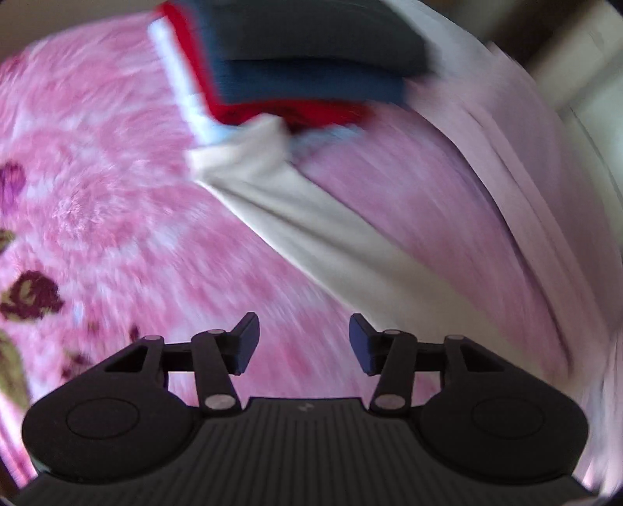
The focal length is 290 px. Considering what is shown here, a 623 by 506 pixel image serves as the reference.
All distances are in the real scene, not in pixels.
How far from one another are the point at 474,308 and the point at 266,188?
307mm

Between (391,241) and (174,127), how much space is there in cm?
26.9

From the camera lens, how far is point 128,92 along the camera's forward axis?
0.825 feet

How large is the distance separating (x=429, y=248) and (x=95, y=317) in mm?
363

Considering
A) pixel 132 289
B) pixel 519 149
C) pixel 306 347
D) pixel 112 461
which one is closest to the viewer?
pixel 112 461

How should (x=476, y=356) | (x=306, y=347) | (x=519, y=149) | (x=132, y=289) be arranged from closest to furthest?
(x=476, y=356)
(x=132, y=289)
(x=306, y=347)
(x=519, y=149)

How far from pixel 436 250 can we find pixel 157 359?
34.9cm

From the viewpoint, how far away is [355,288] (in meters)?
0.280

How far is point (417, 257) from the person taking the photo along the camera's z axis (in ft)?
1.088

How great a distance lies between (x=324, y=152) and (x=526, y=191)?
1.076ft

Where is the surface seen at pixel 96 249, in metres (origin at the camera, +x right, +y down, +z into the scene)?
(-0.172, -0.007, 0.195)

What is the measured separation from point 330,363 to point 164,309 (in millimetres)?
146

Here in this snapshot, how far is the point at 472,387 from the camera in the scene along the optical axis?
0.201 feet

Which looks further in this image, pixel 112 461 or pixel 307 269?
pixel 307 269

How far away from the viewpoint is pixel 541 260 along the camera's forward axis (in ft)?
1.230

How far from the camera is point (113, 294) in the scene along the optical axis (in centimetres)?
18.9

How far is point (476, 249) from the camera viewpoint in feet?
1.270

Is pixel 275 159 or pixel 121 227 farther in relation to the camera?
pixel 275 159

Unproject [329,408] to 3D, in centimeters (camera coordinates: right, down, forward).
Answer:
(0.5, 3.4, 6.0)

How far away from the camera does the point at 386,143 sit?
15.12 inches

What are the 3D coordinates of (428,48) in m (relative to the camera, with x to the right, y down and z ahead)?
(0.141, -0.241, 0.250)

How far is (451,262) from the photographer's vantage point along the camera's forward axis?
0.354 meters

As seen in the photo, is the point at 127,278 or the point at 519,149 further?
the point at 519,149
